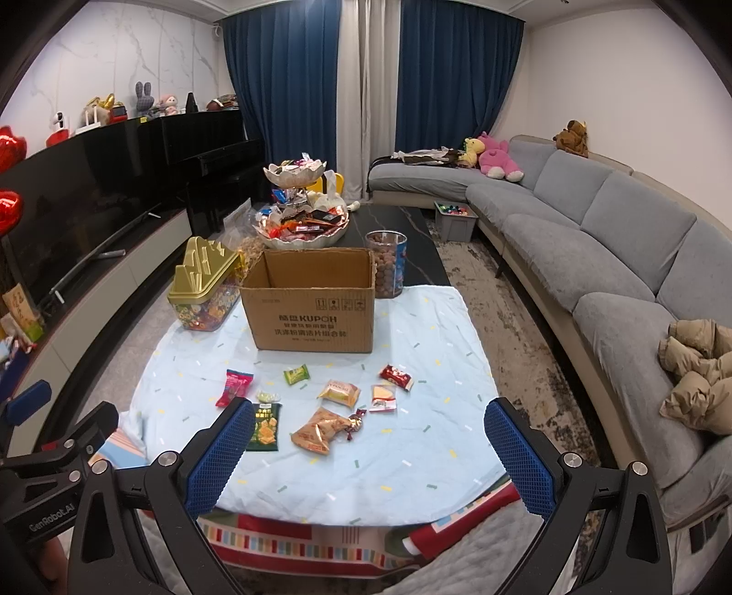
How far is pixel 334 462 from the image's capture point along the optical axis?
36.6 centimetres

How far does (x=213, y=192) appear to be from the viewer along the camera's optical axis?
1867 mm

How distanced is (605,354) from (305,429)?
834 mm

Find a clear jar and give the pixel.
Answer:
[386,263]

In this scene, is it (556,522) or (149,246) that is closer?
(556,522)

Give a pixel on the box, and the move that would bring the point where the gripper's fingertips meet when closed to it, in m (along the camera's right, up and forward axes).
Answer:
(313, 300), offset (-0.094, 0.061, 0.324)

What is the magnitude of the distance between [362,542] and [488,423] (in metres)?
0.431

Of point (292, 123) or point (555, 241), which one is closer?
point (555, 241)

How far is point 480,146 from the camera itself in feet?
7.139

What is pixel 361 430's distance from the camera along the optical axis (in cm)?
40.9

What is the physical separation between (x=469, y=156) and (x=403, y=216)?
167.5 cm

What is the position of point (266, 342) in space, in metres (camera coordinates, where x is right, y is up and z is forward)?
(-0.200, -0.053, 0.520)

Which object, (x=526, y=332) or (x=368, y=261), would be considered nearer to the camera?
(x=368, y=261)

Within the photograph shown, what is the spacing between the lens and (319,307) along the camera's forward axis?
18.22 inches

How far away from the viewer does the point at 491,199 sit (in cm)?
148.8

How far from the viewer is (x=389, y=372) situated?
18.99 inches

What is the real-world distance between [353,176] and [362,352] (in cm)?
249.5

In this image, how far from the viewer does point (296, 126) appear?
7.289 ft

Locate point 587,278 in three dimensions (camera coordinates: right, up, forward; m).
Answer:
(0.785, 0.132, 0.797)
